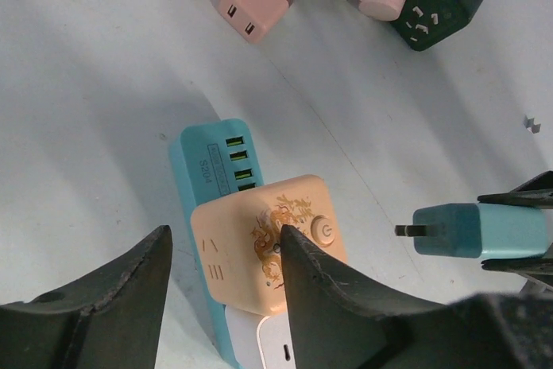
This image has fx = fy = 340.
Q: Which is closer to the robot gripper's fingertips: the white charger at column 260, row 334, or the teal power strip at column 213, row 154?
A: the white charger
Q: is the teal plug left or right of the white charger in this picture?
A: right
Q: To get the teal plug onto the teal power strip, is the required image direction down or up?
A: up
